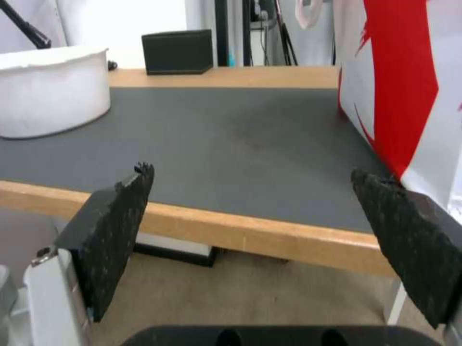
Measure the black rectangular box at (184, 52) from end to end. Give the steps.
Actual size ~ 22.2 cm
Edges: (144, 55), (211, 51)
Apparent size = sqrt((211 - 144)**2 + (55 - 51)**2) = 67 px
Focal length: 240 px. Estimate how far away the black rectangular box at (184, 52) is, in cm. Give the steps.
Depth = focal length * actual size / apparent size = 240 * 22.2 / 67 = 79.5 cm
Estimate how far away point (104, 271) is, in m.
0.08
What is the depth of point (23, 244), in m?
1.04
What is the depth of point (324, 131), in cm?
37.1
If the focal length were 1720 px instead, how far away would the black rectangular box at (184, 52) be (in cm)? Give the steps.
Depth = focal length * actual size / apparent size = 1720 * 22.2 / 67 = 569.9 cm
